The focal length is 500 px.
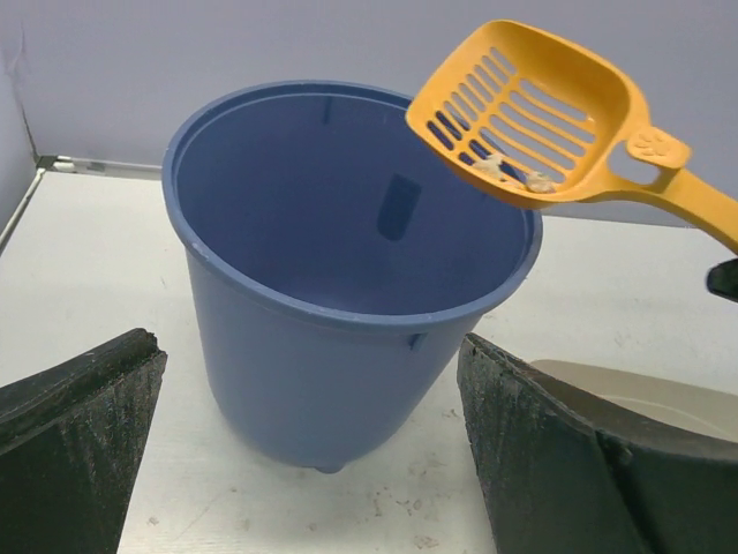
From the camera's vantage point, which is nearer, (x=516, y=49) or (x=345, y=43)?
(x=516, y=49)

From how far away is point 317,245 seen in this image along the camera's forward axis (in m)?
0.51

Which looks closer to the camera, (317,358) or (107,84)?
(317,358)

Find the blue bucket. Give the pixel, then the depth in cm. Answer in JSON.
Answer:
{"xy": [345, 290], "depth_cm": 54.7}

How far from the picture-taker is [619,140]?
0.27m

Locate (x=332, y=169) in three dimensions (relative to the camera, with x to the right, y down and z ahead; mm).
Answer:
(-34, -96, 448)

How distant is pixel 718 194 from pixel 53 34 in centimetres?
67.4

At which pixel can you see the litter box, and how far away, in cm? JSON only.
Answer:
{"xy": [691, 404], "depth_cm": 55.1}

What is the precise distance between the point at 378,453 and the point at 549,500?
1.390ft

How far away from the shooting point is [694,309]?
73.4 cm

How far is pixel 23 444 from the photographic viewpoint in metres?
0.08

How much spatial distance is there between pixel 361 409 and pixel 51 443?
26.8 centimetres

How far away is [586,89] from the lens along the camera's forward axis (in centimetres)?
30.1

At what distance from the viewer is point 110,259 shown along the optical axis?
1.898ft

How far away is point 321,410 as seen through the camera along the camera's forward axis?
33.9 cm

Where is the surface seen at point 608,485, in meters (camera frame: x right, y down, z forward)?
(0.033, 0.029, 0.072)

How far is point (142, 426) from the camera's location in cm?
12.9

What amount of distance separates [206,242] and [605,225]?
0.68m

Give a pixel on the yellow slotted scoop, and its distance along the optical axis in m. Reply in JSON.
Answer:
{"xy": [528, 115], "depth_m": 0.301}

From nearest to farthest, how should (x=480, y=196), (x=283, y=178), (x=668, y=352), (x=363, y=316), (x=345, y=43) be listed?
(x=363, y=316) → (x=480, y=196) → (x=283, y=178) → (x=345, y=43) → (x=668, y=352)
